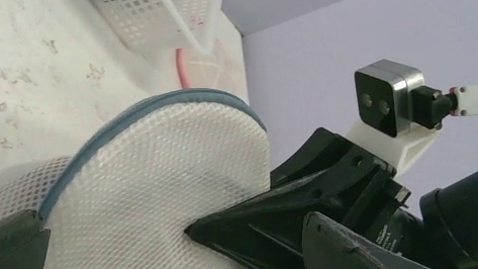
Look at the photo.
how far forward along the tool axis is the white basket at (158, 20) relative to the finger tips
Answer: Roughly 0.377 m ahead of the tips.
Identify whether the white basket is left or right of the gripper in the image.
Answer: Left.
